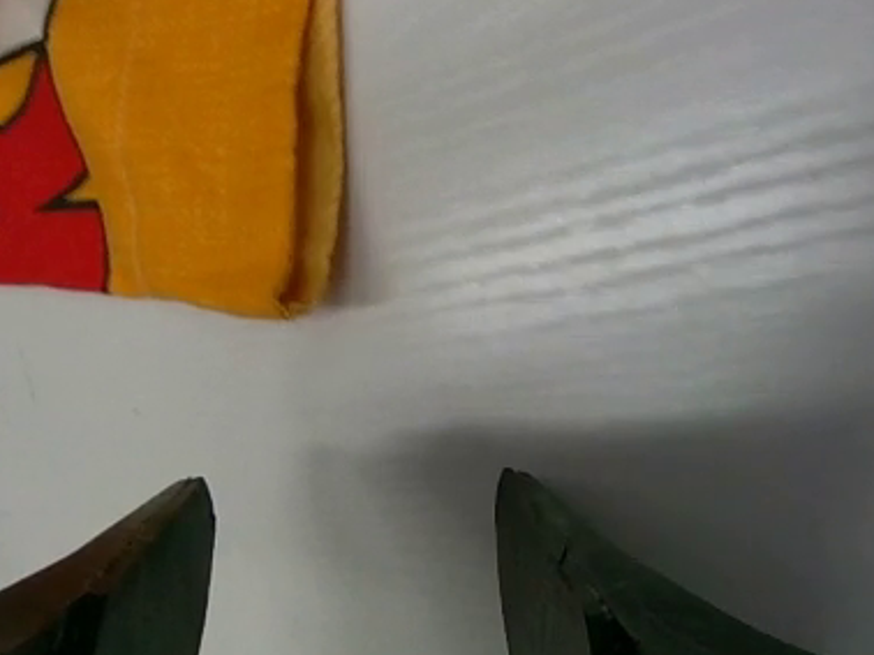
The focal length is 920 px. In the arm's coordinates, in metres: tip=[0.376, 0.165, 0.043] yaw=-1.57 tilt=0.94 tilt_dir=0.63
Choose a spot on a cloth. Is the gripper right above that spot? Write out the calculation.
Cloth: at (105, 96)
Going straight down, the gripper lands at: (412, 479)
Gap right in the image ≈ -0.071 m
Gap up in the image ≈ 0.071 m
Image right, in the arm's axes = (cos(yaw), sin(yaw)) = (cos(-1.57), sin(-1.57)) = (0.001, -1.000)
Image up, in the arm's axes = (-sin(yaw), cos(yaw)) = (1.000, 0.001)
Move = gap right × image right + gap up × image up = -0.071 × (0.001, -1.000) + 0.071 × (1.000, 0.001) = (0.071, 0.071) m
New position = tip + move = (0.376, 0.165) + (0.071, 0.071) = (0.447, 0.236) m
Length of the move = √(0.071² + 0.071²) = 0.100 m
Lined up (within 0.02 m)? 0.100 ≥ 0.02, so no
